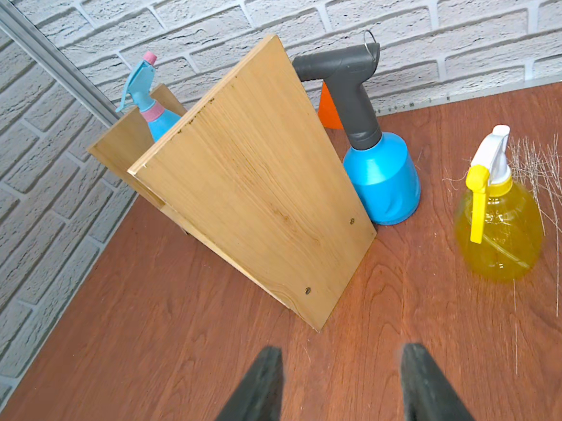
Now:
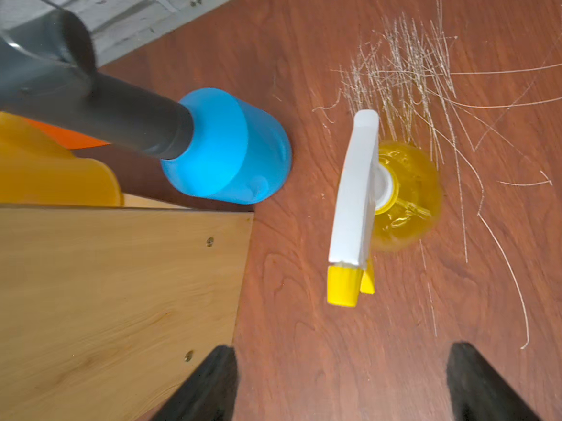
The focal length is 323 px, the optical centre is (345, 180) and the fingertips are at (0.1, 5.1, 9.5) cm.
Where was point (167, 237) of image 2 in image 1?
[339, 191]
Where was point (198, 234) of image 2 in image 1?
[350, 209]
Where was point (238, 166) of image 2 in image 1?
[391, 175]
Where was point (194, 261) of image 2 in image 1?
[340, 224]
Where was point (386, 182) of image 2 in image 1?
[507, 169]
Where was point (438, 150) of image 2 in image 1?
[541, 225]
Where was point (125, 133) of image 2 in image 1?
[359, 115]
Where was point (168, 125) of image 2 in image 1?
[371, 127]
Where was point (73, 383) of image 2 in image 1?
[276, 222]
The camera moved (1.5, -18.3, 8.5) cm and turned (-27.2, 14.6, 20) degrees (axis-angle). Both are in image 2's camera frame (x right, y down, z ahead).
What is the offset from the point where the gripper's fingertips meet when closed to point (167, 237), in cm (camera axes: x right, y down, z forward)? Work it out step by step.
Match in image 1: (339, 191)
Lens distortion: small
Without the rotation = (339, 191) rotated by (27.2, -14.6, -20) degrees = (225, 45)
Parallax in y = 45 - 237 = -192 px
Pixels from centre = 45 - 180 = -135 px
Depth = (focal length · move down - pixels from centre · move ahead) / parallax = (323 · (-18.3) - (-135) · 8.5) / (-192) = (-5910.9 - (-1147.5)) / (-192) = -4763.4 / (-192) = 24.8 cm
Right of the camera ≈ -13.6 cm
Down from the camera ≈ 4.0 cm
From the fingertips = (right, down, depth) - fingertips = (-13.6, 4.0, 24.8) - (0.1, 5.1, 9.5) = (-13.7, -1.1, 15.3) cm
Is that point where the fingertips would close? no
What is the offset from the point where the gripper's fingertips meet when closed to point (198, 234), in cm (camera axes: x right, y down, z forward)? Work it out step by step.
Match in image 1: (350, 209)
Lens distortion: small
Without the rotation = (350, 209) rotated by (27.2, -14.6, -20) degrees = (245, 62)
Parallax in y = 62 - 234 = -172 px
Pixels from centre = 62 - 180 = -118 px
Depth = (focal length · move down - pixels from centre · move ahead) / parallax = (323 · (-18.3) - (-118) · 8.5) / (-172) = (-5910.9 - (-1003)) / (-172) = -4907.9 / (-172) = 28.5 cm
Right of the camera ≈ -12.9 cm
Down from the camera ≈ 4.5 cm
From the fingertips = (right, down, depth) - fingertips = (-12.9, 4.5, 28.5) - (0.1, 5.1, 9.5) = (-13.0, -0.6, 19.0) cm
Is that point where the fingertips would close? no
